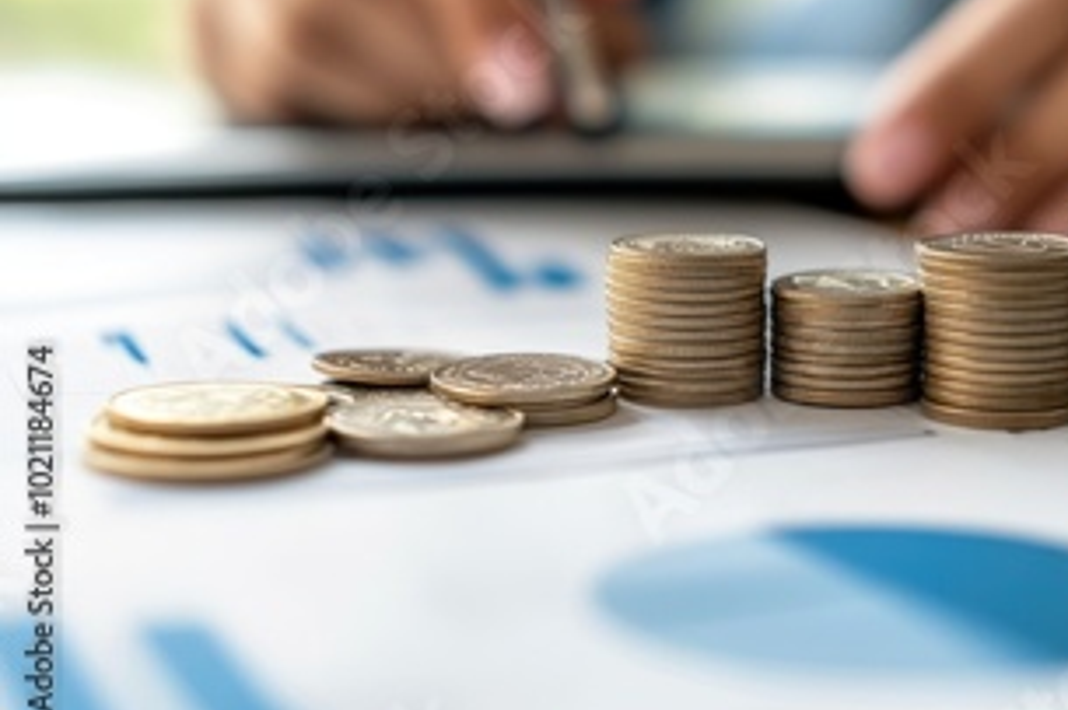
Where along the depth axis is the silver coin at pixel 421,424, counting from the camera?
~36 centimeters
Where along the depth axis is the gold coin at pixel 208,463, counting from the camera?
~35 centimeters
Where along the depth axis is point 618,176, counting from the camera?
~52 centimeters
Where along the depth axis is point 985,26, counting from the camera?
~50 centimeters
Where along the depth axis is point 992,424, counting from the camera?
~38 centimeters
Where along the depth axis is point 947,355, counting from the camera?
~38 centimeters
